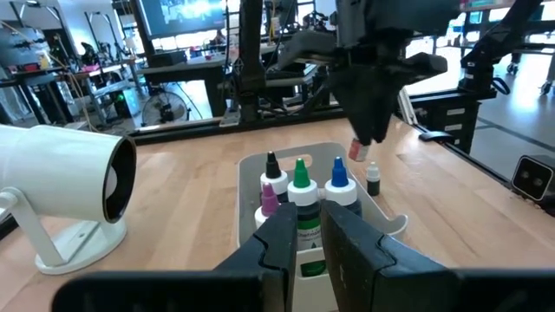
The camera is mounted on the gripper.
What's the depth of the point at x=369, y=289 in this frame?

6.3 centimetres

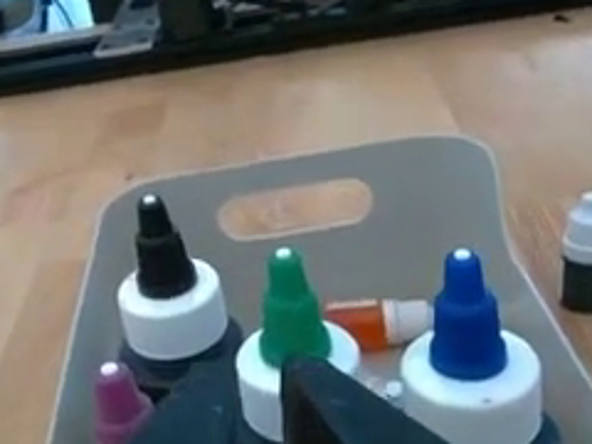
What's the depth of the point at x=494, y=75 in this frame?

56.0 centimetres

